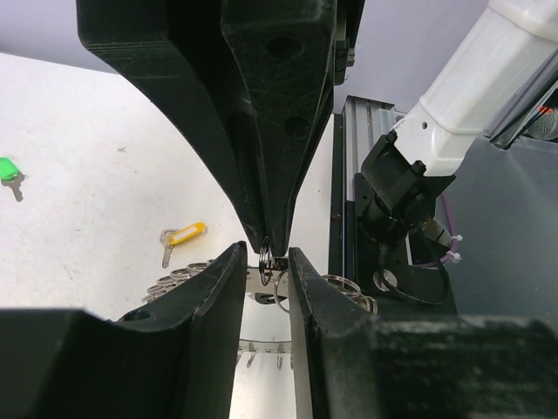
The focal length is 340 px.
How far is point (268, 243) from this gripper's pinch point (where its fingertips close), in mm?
10

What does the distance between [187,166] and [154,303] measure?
1.437 feet

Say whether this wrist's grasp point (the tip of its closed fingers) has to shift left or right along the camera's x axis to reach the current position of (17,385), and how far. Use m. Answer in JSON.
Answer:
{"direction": "left", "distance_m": 0.018}

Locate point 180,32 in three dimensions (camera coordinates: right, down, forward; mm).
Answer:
(-21, -40, 75)

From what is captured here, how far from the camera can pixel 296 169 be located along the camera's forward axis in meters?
0.12

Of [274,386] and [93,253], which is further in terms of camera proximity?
[93,253]

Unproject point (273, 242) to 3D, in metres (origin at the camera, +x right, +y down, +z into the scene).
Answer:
(-0.002, 0.013, 0.154)

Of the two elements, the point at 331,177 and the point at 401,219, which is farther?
the point at 331,177

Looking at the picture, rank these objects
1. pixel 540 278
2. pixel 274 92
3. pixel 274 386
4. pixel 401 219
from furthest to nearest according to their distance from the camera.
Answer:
pixel 540 278, pixel 401 219, pixel 274 386, pixel 274 92

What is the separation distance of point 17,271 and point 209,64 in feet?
1.33

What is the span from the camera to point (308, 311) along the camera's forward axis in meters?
0.08

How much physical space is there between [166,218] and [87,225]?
9.5cm

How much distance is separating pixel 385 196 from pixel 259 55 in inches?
12.49

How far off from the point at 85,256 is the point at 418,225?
0.44 m

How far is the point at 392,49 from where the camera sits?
1.895 feet

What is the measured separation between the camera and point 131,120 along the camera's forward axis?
0.54m

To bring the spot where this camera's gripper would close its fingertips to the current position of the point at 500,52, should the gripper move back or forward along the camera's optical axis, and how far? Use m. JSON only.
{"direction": "forward", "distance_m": 0.111}

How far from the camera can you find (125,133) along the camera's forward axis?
52.4 cm

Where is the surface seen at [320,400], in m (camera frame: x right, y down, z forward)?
(0.007, 0.029, 0.054)

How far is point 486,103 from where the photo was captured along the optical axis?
28.9 centimetres

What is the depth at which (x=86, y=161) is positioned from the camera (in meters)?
0.48

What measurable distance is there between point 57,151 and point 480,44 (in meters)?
0.53

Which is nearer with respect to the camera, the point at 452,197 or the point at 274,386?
the point at 274,386

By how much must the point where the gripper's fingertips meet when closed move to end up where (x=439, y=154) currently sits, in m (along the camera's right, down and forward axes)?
(0.157, -0.072, 0.169)

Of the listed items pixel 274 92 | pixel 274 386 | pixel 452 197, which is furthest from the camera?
pixel 452 197

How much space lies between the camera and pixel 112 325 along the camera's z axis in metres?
0.04

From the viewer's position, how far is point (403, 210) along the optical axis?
0.37 meters
